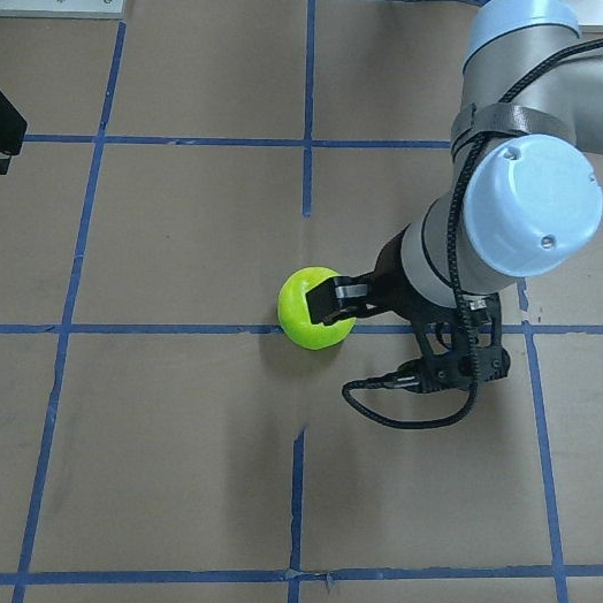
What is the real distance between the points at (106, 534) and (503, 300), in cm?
45.9
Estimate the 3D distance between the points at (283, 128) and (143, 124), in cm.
17.1
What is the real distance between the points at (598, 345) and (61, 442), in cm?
55.8
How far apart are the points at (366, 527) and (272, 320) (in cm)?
23.0
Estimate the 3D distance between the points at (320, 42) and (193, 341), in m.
0.430
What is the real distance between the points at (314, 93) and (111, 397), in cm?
43.4
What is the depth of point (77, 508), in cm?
75.1
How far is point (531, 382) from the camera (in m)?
0.833
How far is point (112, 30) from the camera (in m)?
1.043
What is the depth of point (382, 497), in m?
0.773
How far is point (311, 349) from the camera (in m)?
0.833
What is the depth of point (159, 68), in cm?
101.9
